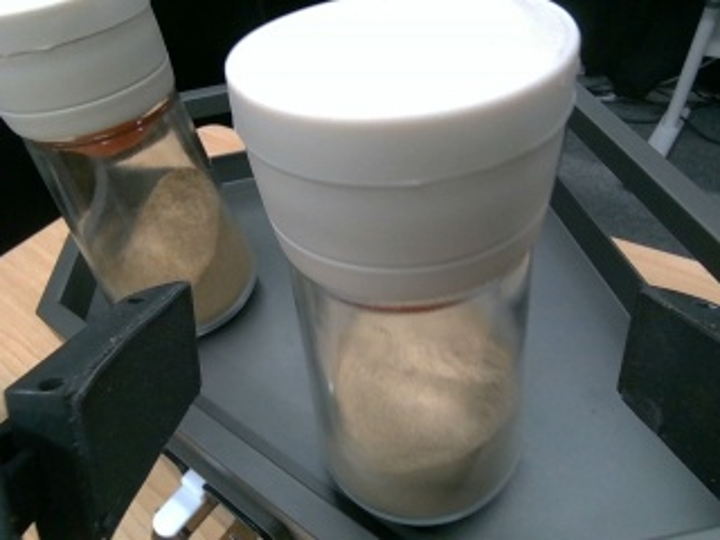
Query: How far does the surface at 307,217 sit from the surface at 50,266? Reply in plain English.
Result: It's about 47.0 cm.
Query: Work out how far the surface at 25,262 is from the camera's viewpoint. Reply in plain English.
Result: About 47.2 cm from the camera.
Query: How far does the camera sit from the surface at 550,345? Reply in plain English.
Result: About 19.3 cm from the camera.
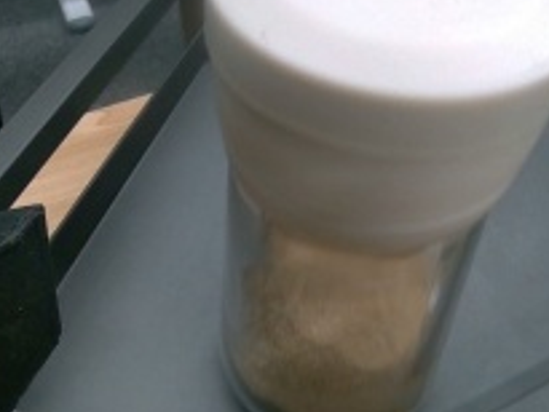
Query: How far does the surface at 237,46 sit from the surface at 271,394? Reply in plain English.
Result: It's about 10.3 cm.
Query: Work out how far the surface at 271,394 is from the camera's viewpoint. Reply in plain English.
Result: About 15.4 cm from the camera.
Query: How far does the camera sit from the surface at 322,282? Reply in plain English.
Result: About 11.3 cm from the camera.
